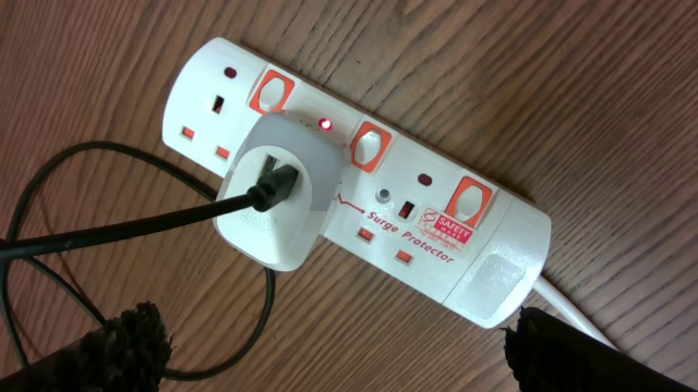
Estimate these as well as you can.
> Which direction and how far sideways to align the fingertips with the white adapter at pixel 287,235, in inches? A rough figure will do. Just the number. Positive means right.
-1
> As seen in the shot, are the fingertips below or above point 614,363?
above
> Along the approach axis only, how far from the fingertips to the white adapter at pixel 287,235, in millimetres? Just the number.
59
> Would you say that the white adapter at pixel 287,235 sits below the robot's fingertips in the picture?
no
